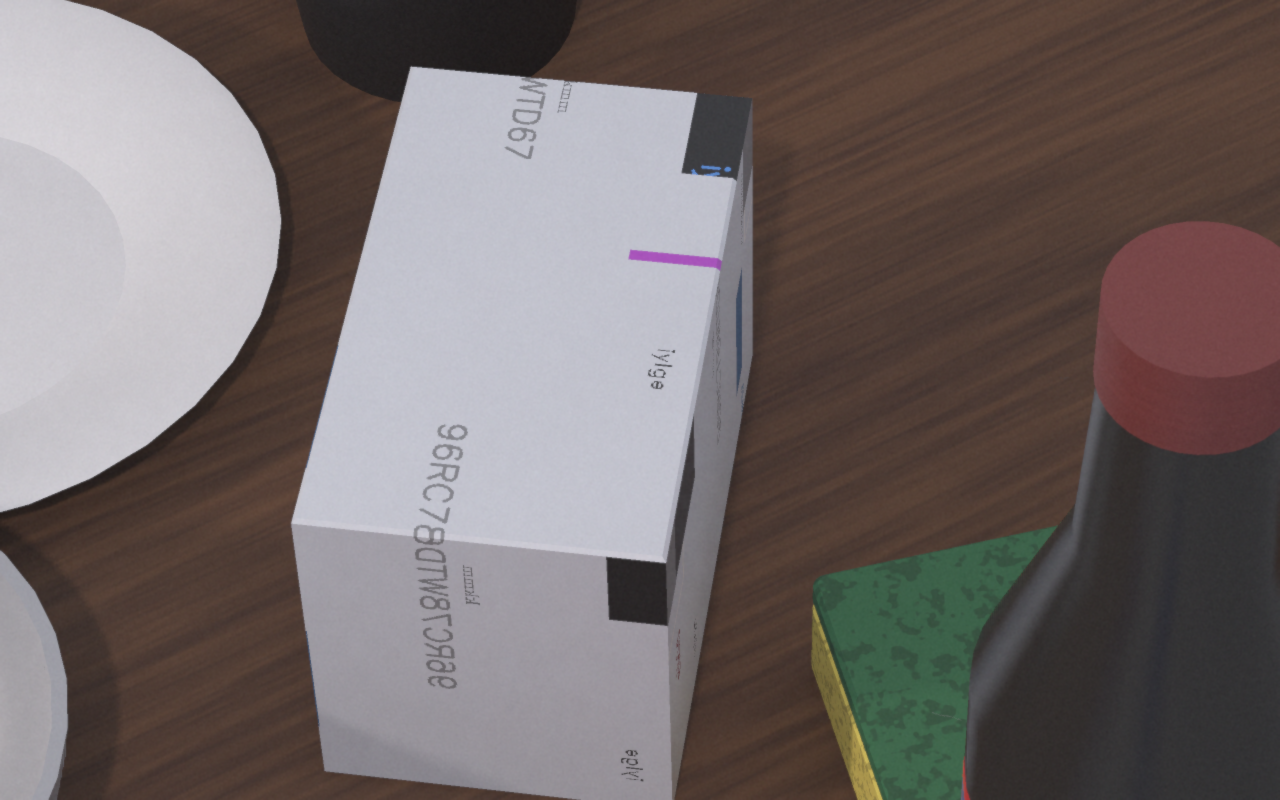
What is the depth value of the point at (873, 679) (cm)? 80.0
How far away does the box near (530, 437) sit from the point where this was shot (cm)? 77.4
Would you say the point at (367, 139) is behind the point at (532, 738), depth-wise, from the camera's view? Yes
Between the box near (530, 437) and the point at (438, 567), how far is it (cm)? 3.0
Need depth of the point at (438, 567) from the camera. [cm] 76.6
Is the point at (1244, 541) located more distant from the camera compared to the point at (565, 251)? No
